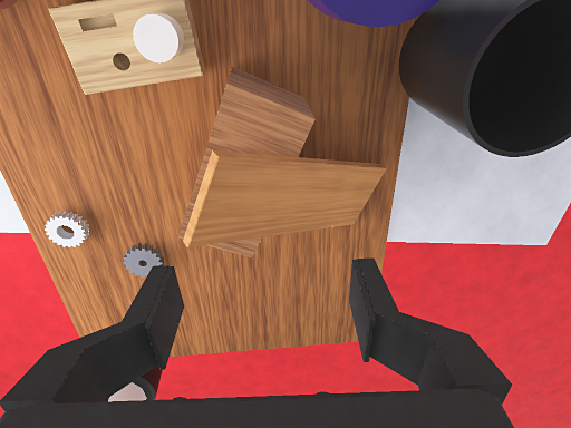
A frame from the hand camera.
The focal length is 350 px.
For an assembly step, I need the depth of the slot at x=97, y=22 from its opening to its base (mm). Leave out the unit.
4
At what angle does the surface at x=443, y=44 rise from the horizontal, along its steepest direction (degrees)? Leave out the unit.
89
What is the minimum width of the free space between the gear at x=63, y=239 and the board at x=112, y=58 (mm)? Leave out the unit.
110
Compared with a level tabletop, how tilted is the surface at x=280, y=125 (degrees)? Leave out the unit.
0
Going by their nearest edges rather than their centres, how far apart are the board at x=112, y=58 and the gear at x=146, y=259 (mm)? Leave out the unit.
136
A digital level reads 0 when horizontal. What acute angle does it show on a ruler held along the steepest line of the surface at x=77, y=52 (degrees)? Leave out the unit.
0
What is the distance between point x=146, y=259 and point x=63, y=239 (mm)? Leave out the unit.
70
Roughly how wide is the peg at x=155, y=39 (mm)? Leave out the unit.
25
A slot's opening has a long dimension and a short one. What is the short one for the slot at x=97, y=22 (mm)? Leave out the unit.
7
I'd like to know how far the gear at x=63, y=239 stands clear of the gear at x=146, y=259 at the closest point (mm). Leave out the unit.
35
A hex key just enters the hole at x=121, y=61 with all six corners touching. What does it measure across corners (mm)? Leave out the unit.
11
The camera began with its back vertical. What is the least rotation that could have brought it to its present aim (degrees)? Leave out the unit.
59
